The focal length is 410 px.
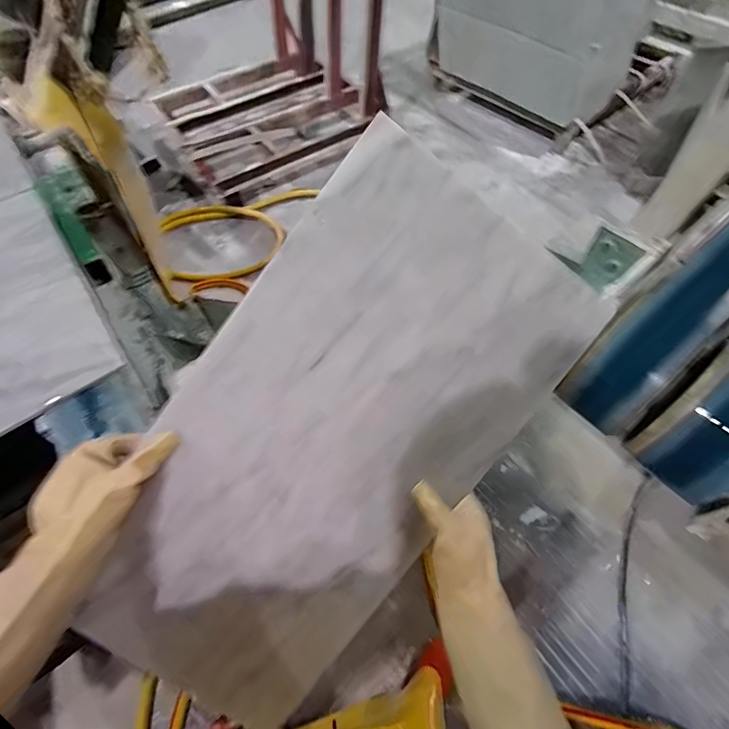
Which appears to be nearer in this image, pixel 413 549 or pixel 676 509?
pixel 413 549

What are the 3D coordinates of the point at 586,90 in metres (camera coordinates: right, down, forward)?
(1.025, -1.260, 1.797)

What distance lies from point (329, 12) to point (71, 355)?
1898 millimetres

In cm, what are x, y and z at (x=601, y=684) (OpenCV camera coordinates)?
(59.0, 79.3, 101.2)

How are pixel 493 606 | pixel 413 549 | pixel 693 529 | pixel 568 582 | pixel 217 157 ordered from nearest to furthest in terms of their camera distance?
pixel 493 606, pixel 413 549, pixel 693 529, pixel 568 582, pixel 217 157

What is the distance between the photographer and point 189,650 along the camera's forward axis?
0.457 metres

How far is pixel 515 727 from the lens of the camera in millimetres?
301

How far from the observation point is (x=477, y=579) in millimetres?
371

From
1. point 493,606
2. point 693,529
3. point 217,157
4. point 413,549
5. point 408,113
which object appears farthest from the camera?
point 408,113

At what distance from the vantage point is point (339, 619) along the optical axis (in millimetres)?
457

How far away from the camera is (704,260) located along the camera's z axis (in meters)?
0.741

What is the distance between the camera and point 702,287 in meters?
0.697

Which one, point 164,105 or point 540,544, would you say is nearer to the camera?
point 540,544

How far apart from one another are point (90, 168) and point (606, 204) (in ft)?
6.644

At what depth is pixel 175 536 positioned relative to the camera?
0.433 metres

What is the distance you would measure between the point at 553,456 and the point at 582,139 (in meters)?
1.634

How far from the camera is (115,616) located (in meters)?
0.447

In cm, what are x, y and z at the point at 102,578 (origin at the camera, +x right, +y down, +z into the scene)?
(-26.4, 21.7, 43.5)

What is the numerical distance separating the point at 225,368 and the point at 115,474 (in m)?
0.136

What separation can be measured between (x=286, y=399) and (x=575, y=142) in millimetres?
2283

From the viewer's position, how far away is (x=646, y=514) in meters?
1.159

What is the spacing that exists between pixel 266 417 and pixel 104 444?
0.495 feet

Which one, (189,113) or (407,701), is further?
(189,113)
